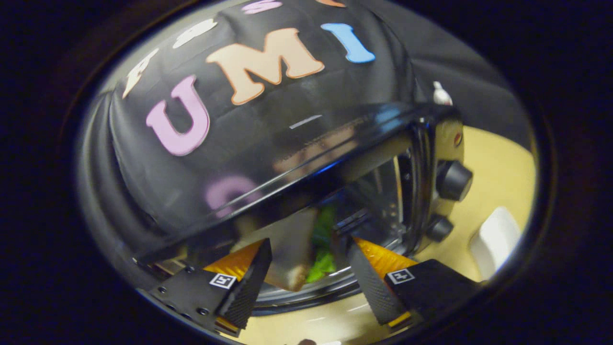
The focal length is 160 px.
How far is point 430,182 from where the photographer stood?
0.263 feet

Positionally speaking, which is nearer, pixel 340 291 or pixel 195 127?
pixel 340 291

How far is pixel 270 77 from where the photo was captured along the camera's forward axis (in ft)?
1.364

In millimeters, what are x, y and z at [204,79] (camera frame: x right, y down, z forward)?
(-378, -410, 348)

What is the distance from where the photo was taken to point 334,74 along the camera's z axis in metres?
0.456

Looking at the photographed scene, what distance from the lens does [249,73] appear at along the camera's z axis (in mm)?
388

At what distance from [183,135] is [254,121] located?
0.292m

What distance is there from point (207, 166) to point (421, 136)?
622 millimetres

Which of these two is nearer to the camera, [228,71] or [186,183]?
[228,71]

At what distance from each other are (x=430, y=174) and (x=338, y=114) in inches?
21.14

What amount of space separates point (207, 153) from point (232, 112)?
193mm

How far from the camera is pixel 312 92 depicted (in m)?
0.477

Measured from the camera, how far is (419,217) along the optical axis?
10.2cm

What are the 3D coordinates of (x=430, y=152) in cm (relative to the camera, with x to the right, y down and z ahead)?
(6.8, -1.7, 6.8)

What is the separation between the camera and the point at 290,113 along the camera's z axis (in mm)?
496

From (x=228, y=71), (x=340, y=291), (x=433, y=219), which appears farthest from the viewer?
(x=228, y=71)

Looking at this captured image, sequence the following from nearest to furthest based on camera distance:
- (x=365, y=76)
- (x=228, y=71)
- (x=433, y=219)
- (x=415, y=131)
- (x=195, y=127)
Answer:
(x=415, y=131), (x=433, y=219), (x=228, y=71), (x=195, y=127), (x=365, y=76)

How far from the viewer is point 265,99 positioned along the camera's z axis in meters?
0.453

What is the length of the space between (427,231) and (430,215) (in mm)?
31

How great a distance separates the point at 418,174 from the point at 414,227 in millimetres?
69

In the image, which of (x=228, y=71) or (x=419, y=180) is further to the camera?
(x=228, y=71)

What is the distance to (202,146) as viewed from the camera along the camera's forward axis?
463 millimetres

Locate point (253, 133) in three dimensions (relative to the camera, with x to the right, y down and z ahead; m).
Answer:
(-0.194, -0.179, 0.497)
